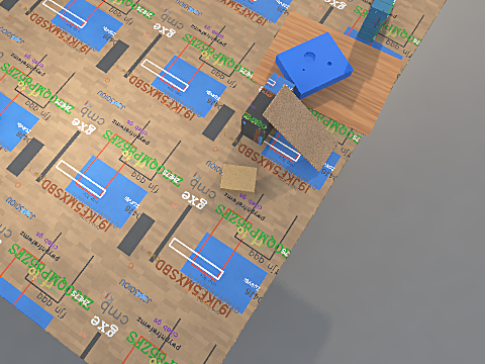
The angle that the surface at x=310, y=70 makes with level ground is 0°.
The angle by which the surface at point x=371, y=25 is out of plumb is 0°.
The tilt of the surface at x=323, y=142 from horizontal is 33°.
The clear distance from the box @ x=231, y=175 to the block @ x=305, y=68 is 18.8 cm.
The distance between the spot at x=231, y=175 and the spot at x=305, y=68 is 29.1 cm.
